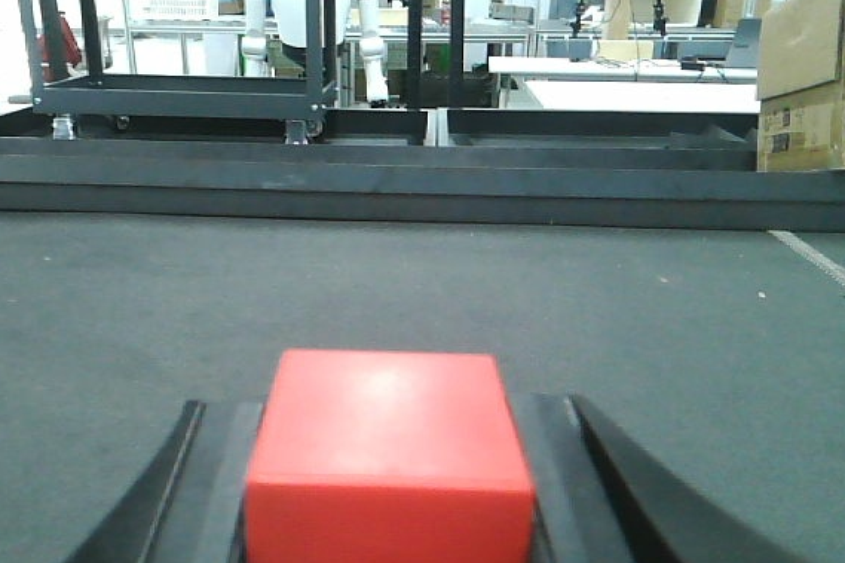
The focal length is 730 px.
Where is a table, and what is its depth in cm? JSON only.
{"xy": [671, 315], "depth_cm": 71.9}
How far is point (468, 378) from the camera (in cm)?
10.6
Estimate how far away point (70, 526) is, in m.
0.442
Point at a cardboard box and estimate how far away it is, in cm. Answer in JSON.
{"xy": [808, 66], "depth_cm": 95.8}
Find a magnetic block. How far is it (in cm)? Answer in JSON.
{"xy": [383, 508], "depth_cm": 8.4}
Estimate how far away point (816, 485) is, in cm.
48.2
